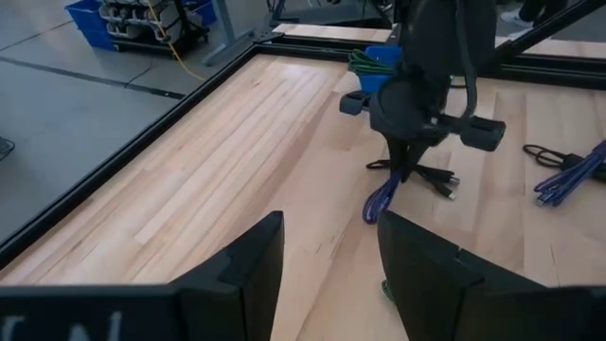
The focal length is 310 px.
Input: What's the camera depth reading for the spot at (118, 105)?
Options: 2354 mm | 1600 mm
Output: 2354 mm
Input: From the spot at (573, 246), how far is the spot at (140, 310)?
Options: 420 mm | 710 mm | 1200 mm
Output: 420 mm
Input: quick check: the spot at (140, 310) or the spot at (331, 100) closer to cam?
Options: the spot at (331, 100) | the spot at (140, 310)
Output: the spot at (140, 310)
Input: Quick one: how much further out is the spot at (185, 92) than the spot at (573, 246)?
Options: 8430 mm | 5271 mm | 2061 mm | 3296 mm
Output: 2061 mm
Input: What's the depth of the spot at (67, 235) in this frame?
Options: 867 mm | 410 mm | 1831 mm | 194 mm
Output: 410 mm
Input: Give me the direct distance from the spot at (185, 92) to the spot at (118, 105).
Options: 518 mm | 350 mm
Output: 518 mm
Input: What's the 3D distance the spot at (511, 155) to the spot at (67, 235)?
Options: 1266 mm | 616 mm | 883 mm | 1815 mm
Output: 616 mm
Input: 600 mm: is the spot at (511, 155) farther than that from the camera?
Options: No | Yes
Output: No
